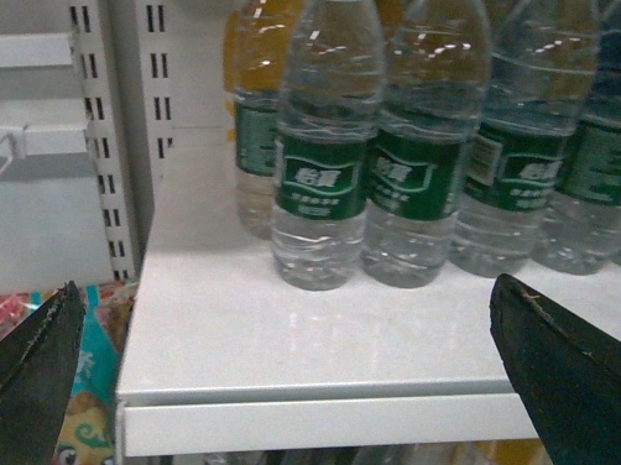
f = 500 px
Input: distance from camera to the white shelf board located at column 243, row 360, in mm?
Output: As far as I can tell, the white shelf board located at column 243, row 360 is 307 millimeters from the camera.
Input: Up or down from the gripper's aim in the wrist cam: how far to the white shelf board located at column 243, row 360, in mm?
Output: According to the wrist camera, the white shelf board located at column 243, row 360 sits relative to the claw's center line at 172 millimeters down.
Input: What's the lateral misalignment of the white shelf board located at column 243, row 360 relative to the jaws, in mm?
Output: Measured sideways from the fingers, the position of the white shelf board located at column 243, row 360 is 6 millimeters left.
